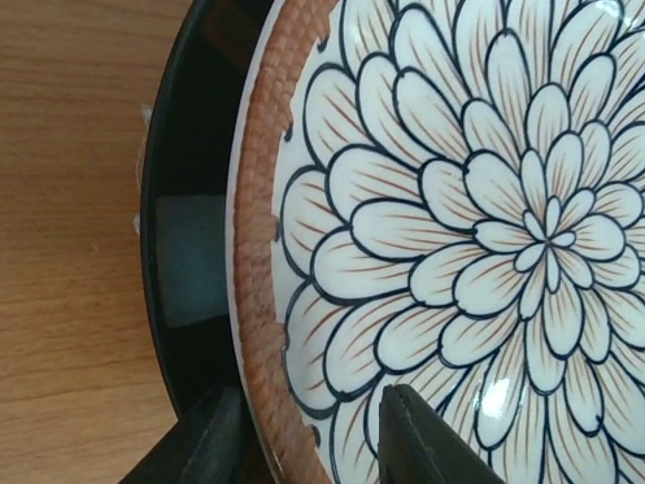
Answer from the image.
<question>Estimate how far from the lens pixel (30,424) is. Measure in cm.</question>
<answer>13.8</answer>
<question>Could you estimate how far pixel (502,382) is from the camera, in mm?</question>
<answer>147</answer>
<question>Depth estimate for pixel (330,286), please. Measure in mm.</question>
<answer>118</answer>
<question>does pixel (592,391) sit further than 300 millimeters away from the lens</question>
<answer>no</answer>
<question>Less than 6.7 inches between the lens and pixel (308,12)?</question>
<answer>yes</answer>
